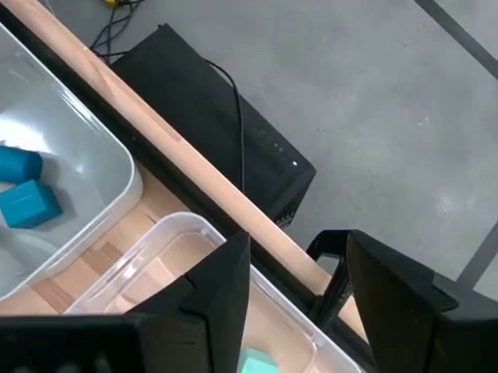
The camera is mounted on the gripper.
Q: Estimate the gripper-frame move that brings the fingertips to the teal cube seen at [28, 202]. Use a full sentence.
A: The gripper should go 20.8 centimetres to the left, 5.0 centimetres down and 15.2 centimetres forward.
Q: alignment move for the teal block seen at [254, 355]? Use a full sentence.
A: Centering the claw on the teal block seen at [254, 355] means moving it 2.5 centimetres to the left and 18.3 centimetres down.
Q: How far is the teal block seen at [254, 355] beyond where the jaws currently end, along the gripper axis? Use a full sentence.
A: The teal block seen at [254, 355] lies ahead of the gripper tips, along the gripper axis, by 12.5 centimetres.
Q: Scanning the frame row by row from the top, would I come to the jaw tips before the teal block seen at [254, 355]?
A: Yes.
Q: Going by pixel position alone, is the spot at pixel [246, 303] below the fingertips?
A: Yes.
